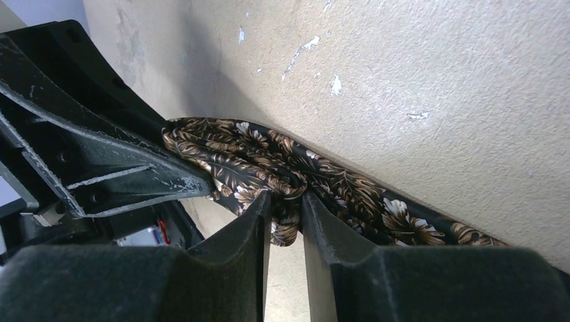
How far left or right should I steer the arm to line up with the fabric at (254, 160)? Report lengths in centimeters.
1.7 cm to the left
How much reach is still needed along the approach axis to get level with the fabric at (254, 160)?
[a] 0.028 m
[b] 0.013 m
b
